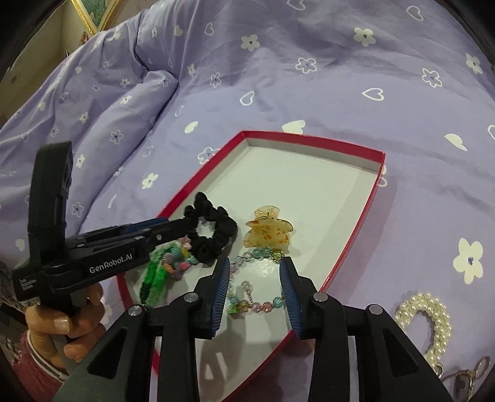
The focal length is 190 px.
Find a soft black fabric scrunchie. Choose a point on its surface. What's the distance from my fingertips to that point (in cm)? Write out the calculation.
Where the fingertips would meet: pixel (252, 264), depth ≈ 12.9 cm
Soft black fabric scrunchie: pixel (207, 249), depth ≈ 18.2 cm
Ahead = object depth − fingertip depth = 18.2 − 12.9 = 5.3 cm
Right of the fingertips ≈ -4.5 cm
Down from the fingertips ≈ 0.0 cm
Straight-line distance = √(ahead² + right² + down²) = √(5.3² + (-4.5)² + 0.0²) = 7.0 cm
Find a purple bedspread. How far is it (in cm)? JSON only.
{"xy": [148, 99], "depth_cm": 47.5}
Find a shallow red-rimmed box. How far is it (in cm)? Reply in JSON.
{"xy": [322, 183], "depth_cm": 19.4}
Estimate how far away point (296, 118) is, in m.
0.271
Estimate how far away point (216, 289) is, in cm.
8.8
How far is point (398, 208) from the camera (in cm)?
13.8
